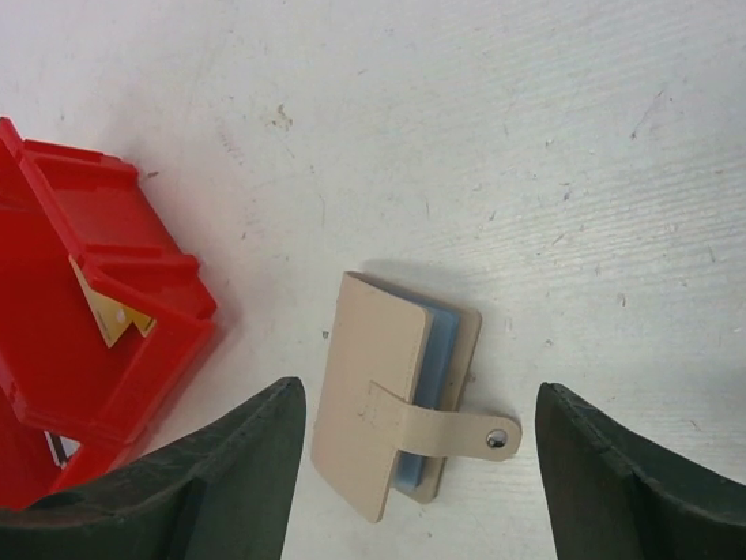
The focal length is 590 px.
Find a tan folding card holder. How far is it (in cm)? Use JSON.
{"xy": [372, 425], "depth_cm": 28.0}
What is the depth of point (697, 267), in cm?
23.3
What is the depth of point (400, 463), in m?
0.297
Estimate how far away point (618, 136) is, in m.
0.245
